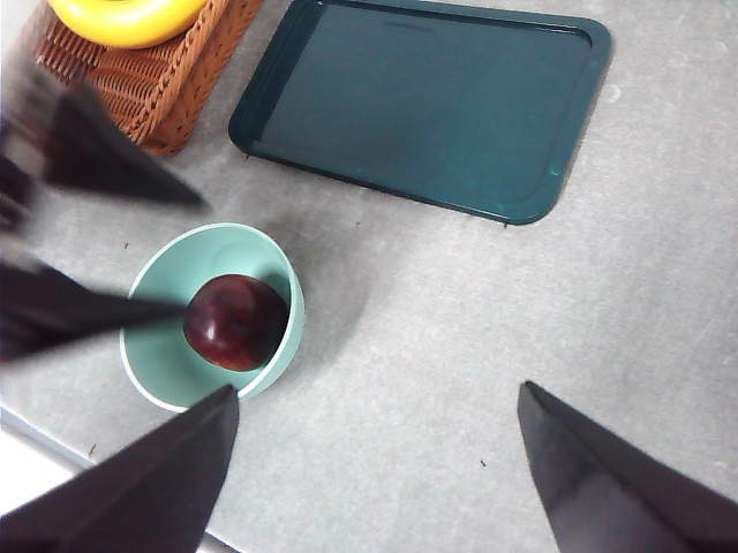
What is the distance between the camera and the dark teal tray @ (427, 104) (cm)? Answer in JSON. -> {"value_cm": 39.0}
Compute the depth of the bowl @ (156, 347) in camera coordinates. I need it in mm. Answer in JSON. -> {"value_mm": 324}
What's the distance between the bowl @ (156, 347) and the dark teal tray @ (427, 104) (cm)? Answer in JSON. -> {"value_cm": 25.5}
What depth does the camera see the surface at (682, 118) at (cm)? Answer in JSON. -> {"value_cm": 33.8}
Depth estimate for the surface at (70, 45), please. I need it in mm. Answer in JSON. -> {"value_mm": 473}
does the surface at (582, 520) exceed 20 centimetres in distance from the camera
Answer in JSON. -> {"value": false}
